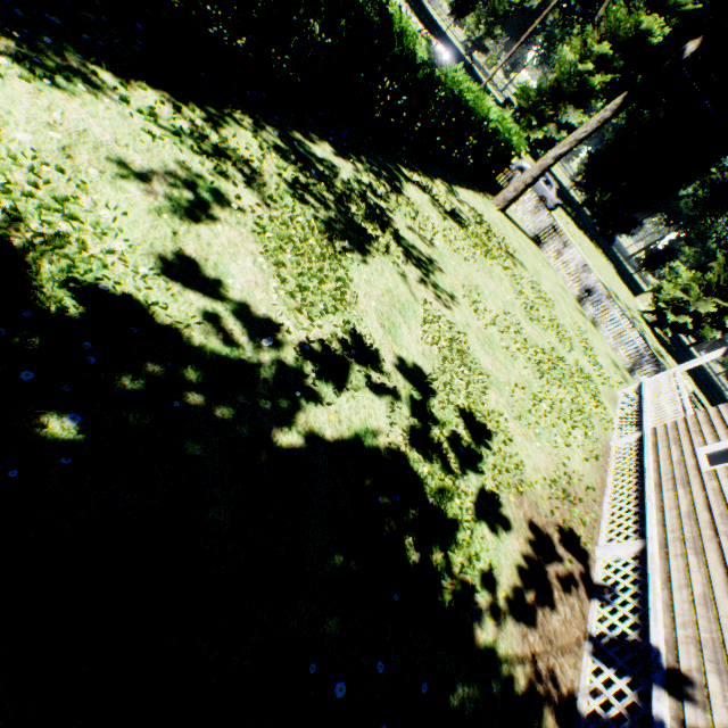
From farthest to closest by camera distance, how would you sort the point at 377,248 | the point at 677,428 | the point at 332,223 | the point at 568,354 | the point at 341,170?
the point at 568,354 > the point at 677,428 > the point at 341,170 > the point at 377,248 > the point at 332,223

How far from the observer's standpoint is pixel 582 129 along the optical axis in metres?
14.8

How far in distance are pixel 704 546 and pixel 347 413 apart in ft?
20.0

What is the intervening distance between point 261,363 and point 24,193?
2.61 metres

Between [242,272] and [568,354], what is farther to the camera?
[568,354]

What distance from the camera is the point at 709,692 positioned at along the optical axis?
13.1 ft

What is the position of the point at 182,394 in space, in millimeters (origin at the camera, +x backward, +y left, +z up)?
(-3408, 1699, -282)

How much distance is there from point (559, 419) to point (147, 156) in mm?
9693

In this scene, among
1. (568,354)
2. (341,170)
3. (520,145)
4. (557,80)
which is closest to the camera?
(341,170)

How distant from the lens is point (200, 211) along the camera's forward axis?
4.72 metres

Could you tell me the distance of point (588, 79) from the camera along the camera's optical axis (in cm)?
3052

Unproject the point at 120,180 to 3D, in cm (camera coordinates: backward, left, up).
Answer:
(-414, 278, 209)

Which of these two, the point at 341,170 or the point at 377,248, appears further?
the point at 341,170

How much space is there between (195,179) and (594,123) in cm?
1655

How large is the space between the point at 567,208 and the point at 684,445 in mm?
47702

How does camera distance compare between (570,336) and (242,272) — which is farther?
(570,336)

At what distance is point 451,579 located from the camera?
4.38 m

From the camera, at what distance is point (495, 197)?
1745 centimetres

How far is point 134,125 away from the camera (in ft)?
15.5

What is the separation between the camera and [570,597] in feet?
18.9

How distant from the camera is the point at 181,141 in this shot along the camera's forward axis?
5145 mm

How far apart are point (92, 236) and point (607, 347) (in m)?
20.8

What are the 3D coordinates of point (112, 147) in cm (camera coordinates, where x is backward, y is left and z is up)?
(-430, 298, 256)
